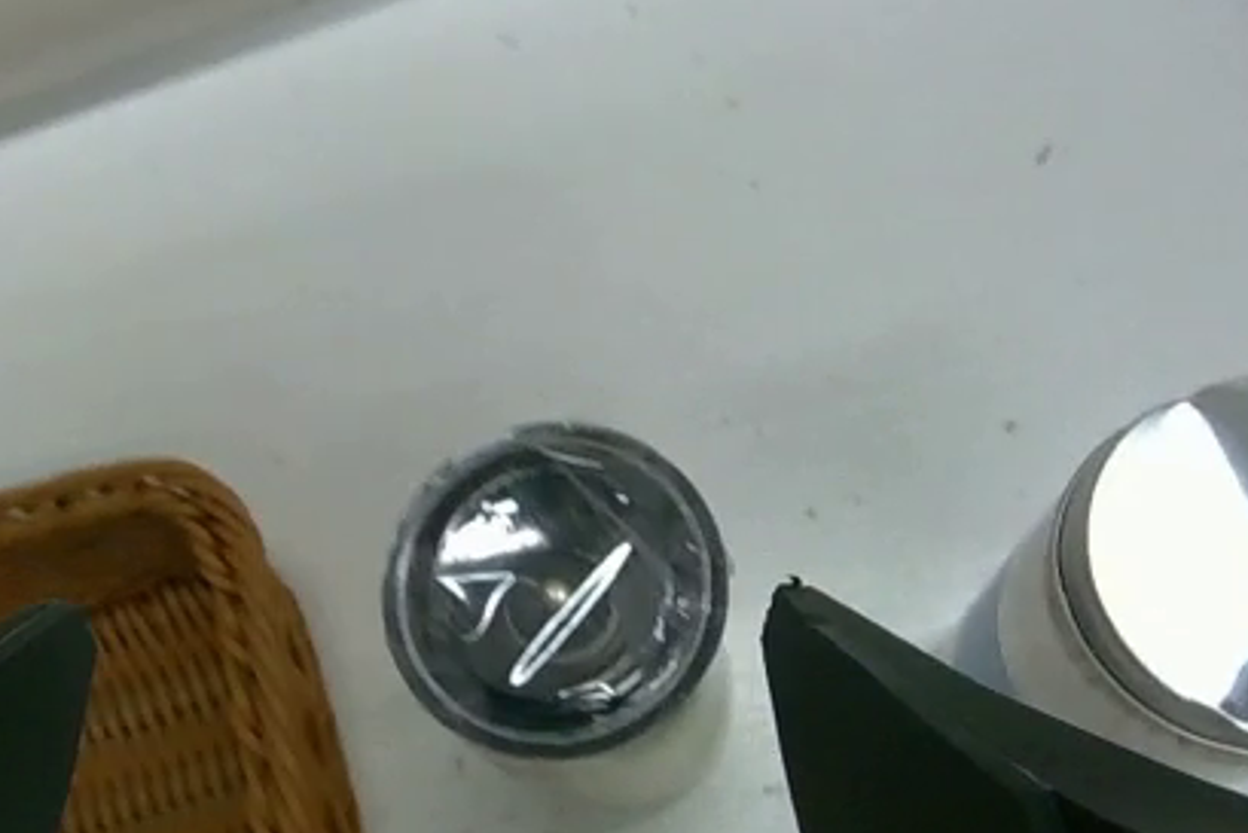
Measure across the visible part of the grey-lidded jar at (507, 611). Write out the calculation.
Actual size ≈ 6.1 cm
Edges: (385, 609), (723, 617)
Apparent size = sqrt((723 - 385)^2 + (617 - 609)^2) = 338 px
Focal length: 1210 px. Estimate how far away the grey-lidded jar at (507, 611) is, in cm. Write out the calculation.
Distance = focal length * actual size / apparent size = 1210 * 6.1 / 338 = 21.8 cm
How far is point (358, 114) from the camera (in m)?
0.423
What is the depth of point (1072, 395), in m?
0.338
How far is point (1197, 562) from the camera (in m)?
0.178
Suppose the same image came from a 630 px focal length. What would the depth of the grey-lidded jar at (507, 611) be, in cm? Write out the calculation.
Distance = focal length * actual size / apparent size = 630 * 6.1 / 338 = 11.4 cm
